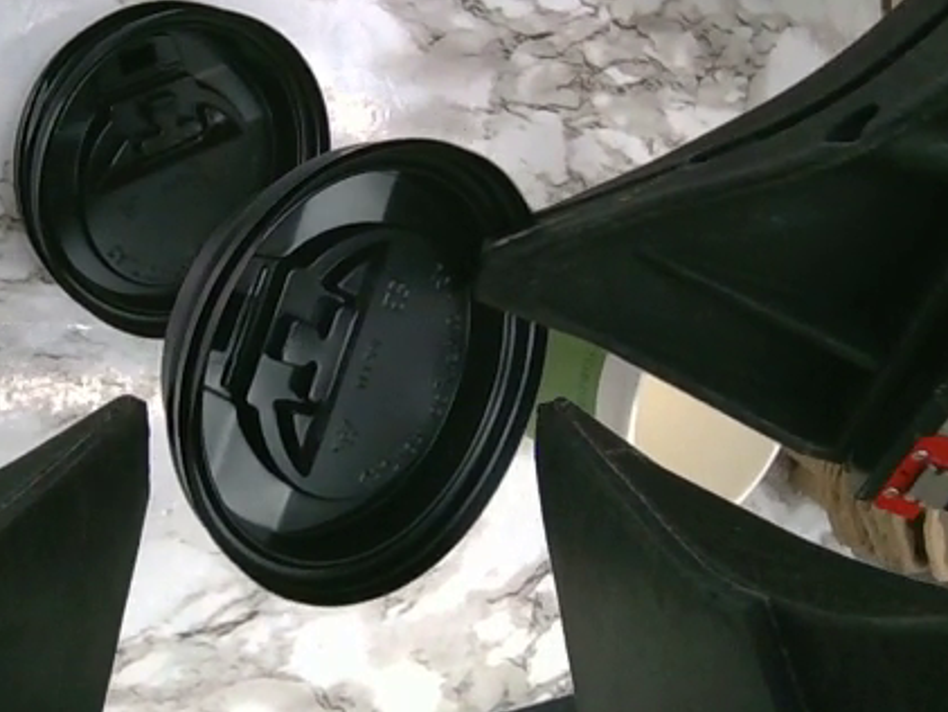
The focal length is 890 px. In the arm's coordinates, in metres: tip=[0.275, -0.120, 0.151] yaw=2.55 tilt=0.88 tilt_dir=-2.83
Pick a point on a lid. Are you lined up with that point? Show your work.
Lid: pixel (352, 399)
Spot straight below the gripper: (273, 381)
Offset right in the picture ~ 0.020 m
Offset up in the picture ~ -0.008 m
Picture right, in the arm's axes = (cos(yaw), sin(yaw)) = (cos(2.55), sin(2.55)) = (-0.830, 0.558)
Picture up, in the arm's axes = (-sin(yaw), cos(yaw)) = (-0.558, -0.830)
Move = offset right * picture right + offset up * picture up = 0.020 * (-0.830, 0.558) + (-0.008) * (-0.558, -0.830) = (-0.012, 0.018) m
Target = tip + move = (0.275, -0.120) + (-0.012, 0.018) = (0.263, -0.102) m
Distance to move = sqrt((-0.012)**2 + 0.018**2) = 0.022 m
Lined up (within 0.02 m)? 0.022 >= 0.02, so no
